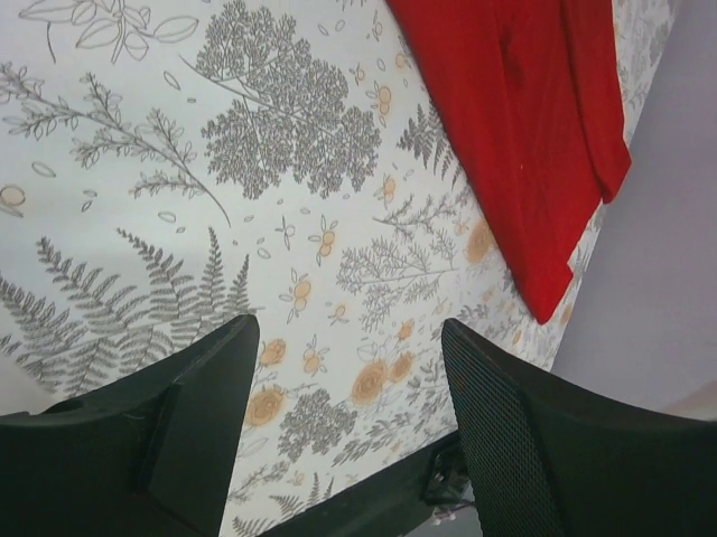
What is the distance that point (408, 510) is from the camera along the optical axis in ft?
1.662

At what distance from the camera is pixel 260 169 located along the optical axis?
229mm

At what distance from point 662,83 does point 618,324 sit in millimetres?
368

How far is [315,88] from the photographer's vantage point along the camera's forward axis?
23.7 cm

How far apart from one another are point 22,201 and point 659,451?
0.655 feet

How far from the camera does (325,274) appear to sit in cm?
28.8

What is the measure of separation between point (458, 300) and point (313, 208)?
218 mm

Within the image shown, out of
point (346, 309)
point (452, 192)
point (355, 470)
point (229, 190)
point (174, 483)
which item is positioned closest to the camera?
point (174, 483)

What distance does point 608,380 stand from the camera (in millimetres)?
716

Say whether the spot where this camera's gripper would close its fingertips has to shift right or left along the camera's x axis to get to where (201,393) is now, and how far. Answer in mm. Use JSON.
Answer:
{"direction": "left", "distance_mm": 31}

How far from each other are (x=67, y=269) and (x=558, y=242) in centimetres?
52.1

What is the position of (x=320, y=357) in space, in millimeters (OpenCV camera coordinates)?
(-20, 60, 311)

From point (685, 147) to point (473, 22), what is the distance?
51.7cm

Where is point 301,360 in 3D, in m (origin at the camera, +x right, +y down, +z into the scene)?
(-0.032, 0.060, 0.299)

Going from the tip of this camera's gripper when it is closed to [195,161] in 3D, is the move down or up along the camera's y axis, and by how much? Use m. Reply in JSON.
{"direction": "up", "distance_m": 0.070}

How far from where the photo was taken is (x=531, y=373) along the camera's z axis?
93mm

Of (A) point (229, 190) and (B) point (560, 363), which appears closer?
(A) point (229, 190)

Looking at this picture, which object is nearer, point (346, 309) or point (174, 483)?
point (174, 483)

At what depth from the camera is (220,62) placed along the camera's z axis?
19.7 centimetres

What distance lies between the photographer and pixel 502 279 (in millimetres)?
482

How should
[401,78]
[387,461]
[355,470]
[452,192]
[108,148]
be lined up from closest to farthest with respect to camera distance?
[108,148] → [401,78] → [452,192] → [355,470] → [387,461]

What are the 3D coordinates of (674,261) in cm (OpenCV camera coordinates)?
(48.0, -1.7, 64.0)

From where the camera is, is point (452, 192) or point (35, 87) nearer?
point (35, 87)

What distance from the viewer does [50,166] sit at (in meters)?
0.166

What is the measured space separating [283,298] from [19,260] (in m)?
0.136

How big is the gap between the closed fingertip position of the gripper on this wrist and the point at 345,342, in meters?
0.179

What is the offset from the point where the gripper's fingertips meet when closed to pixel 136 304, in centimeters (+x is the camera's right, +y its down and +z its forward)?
(-9.9, -0.3, 5.7)
